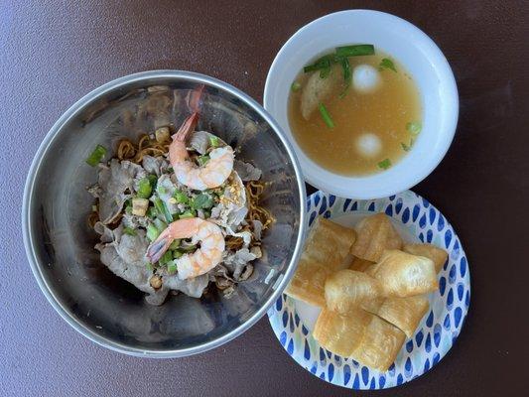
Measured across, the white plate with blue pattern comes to 17.1 cm.
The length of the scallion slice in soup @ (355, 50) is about 3.1 cm.
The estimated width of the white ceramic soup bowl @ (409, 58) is 14.5 cm.
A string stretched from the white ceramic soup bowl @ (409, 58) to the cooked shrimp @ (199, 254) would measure 23.7 cm.
